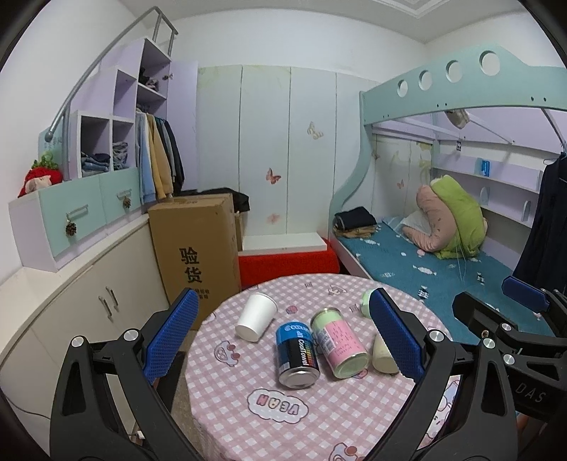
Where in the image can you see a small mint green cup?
(365, 301)

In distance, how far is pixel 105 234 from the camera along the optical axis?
2.508 ft

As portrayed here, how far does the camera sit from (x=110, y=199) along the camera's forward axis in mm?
797

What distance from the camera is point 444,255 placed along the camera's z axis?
1.25 meters

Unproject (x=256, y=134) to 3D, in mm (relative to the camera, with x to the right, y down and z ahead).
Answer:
(-219, -754, 1620)

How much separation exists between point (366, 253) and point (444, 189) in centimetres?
82.5

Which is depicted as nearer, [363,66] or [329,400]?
[329,400]

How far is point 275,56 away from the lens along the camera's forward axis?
142.3cm

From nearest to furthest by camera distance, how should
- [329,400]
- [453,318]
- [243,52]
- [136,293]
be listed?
[329,400], [453,318], [136,293], [243,52]

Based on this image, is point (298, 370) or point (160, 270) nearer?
point (298, 370)

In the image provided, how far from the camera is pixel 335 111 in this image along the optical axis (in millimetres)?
1625

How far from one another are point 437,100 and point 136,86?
168.8cm

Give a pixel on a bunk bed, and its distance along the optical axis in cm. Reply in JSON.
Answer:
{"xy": [425, 262], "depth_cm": 123.5}

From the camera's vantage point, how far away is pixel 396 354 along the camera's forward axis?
0.07 m

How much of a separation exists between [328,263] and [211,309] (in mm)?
900

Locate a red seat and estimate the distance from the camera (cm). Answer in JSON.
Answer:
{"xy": [287, 264], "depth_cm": 156.1}

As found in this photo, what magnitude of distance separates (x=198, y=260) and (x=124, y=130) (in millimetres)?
913

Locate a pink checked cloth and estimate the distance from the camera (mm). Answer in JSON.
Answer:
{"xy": [283, 390], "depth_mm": 288}

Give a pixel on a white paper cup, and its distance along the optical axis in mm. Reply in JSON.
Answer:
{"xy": [255, 316], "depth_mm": 403}

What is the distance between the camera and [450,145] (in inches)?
62.23

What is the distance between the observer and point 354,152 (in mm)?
1754

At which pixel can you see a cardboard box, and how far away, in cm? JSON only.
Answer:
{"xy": [195, 248], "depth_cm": 108.7}

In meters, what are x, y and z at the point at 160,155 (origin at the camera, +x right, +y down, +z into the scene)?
(-0.774, -0.456, 1.153)
